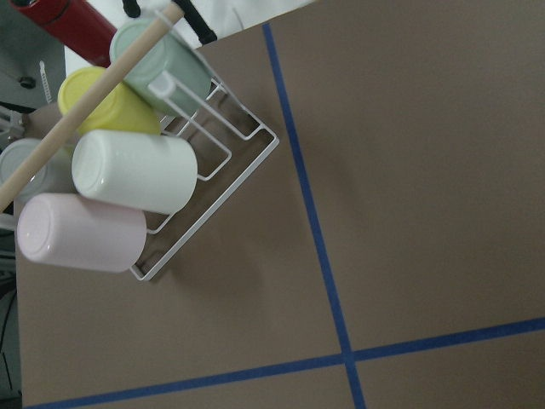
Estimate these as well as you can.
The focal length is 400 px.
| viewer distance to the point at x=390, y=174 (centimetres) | 40.3 |
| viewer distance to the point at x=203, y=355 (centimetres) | 42.5 |
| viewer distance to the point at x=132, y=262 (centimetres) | 37.3 |
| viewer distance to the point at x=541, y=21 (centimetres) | 38.9 |
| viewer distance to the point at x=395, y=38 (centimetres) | 43.0 |
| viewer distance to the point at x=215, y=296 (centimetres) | 43.4 |
